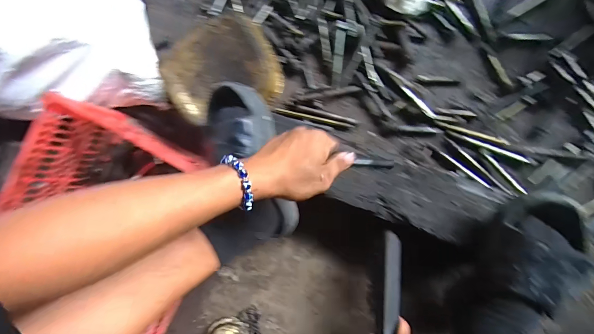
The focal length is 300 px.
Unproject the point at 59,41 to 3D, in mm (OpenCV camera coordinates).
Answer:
(-386, -204, 482)

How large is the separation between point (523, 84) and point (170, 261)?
1.940 ft

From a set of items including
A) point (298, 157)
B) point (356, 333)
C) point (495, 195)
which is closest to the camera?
point (298, 157)

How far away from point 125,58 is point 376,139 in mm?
507

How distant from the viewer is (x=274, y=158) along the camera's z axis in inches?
11.26

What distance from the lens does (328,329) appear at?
1.777 ft

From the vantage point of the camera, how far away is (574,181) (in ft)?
1.555

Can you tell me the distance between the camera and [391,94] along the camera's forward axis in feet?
1.746

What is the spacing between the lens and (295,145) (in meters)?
0.300

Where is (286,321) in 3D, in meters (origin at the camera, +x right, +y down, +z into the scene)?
(-0.019, 0.289, 0.556)

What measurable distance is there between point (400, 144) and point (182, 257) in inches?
15.65

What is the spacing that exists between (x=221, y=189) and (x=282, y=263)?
0.339 metres

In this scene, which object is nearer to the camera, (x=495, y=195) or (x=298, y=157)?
(x=298, y=157)

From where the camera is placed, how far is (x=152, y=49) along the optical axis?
58.8cm

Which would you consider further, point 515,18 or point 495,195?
point 515,18

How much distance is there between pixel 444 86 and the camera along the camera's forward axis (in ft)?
1.738

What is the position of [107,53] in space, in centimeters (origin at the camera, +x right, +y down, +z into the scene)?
(-35.9, -21.5, 56.2)

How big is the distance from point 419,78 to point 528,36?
18.5cm

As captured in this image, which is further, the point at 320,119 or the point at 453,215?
the point at 320,119

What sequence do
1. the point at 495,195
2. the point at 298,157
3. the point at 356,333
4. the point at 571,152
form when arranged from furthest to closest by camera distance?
the point at 356,333
the point at 571,152
the point at 495,195
the point at 298,157

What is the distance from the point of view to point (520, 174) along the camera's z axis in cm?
49.4

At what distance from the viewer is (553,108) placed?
18.69 inches

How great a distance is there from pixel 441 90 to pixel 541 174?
0.686 feet
